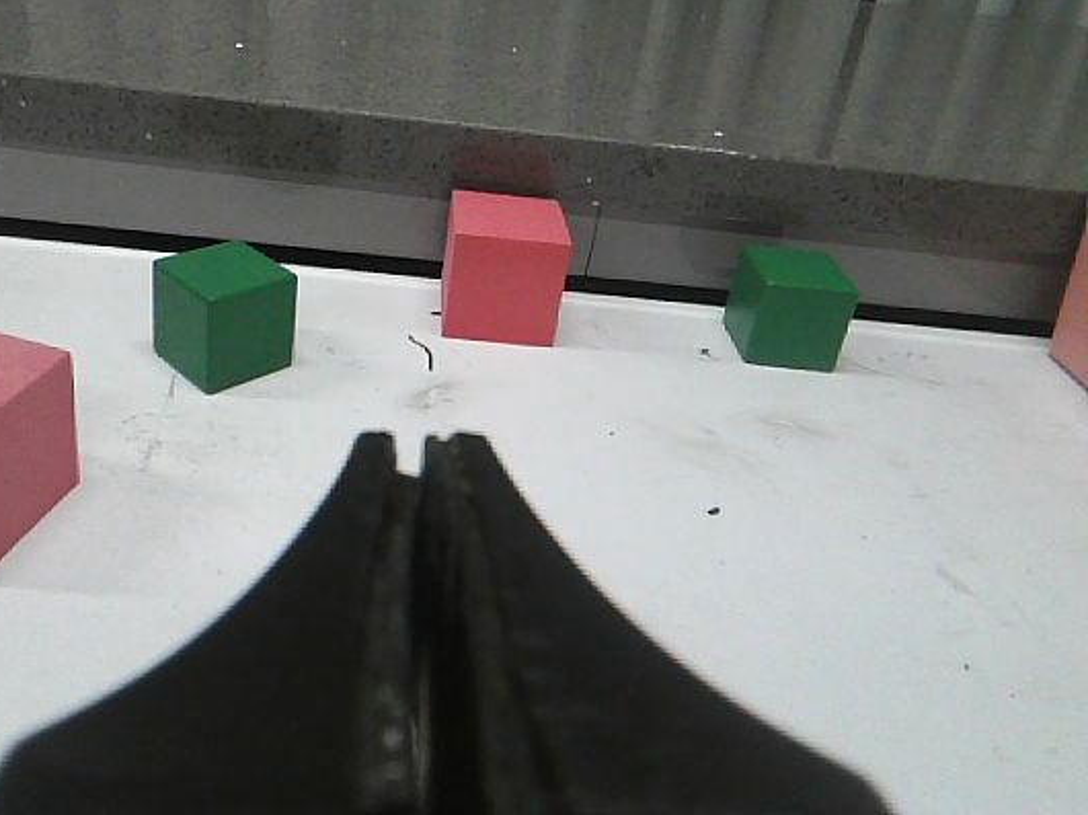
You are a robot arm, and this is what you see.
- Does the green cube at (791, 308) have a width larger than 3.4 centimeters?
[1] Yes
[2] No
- 1
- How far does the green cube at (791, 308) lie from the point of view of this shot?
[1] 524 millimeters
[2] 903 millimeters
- 1
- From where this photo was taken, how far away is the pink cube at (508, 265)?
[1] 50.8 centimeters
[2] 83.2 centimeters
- 1
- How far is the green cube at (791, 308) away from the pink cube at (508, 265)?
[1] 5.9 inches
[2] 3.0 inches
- 1
